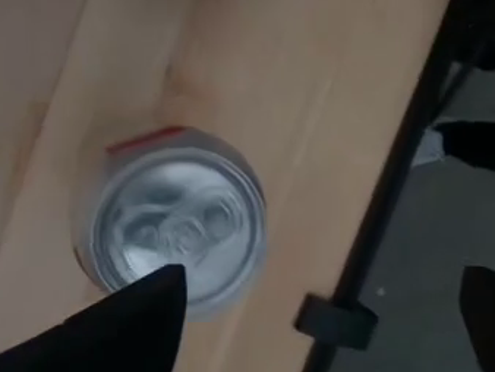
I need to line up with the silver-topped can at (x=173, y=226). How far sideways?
Lining my fingers up with the silver-topped can at (x=173, y=226) takes a sideways move of 4 cm to the left.
